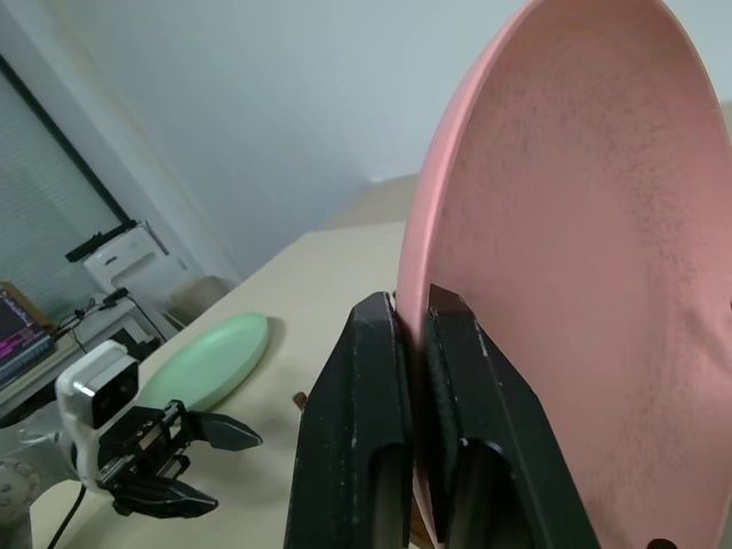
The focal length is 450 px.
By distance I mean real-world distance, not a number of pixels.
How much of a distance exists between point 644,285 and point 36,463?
442 mm

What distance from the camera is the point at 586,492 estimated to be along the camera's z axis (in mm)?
139

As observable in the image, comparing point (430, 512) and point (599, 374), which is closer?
point (430, 512)

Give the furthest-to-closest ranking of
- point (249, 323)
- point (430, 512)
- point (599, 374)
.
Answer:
point (249, 323) > point (599, 374) > point (430, 512)

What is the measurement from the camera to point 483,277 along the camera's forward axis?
0.12 m

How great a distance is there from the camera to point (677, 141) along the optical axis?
0.17m

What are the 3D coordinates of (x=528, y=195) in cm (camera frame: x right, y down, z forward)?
(4.9, -2.3, 12.9)

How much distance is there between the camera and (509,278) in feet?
0.41

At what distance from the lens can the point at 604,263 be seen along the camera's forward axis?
15.7 centimetres

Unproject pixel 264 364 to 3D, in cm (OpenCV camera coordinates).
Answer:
(-11.4, 10.8, 54.2)

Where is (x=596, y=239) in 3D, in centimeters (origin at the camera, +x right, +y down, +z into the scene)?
(8.1, -1.2, 15.4)

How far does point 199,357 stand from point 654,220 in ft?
2.00

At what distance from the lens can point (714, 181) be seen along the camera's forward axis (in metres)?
0.18

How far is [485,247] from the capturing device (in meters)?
0.12

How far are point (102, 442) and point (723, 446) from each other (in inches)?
14.16

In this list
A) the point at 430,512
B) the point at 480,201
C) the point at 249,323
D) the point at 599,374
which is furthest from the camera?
the point at 249,323

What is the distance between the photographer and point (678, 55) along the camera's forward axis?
0.508ft

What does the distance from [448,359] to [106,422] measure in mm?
333

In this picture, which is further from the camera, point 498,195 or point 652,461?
point 652,461

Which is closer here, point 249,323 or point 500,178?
point 500,178

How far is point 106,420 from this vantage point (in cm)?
32.1

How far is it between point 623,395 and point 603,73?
0.363 ft

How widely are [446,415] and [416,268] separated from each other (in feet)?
0.09
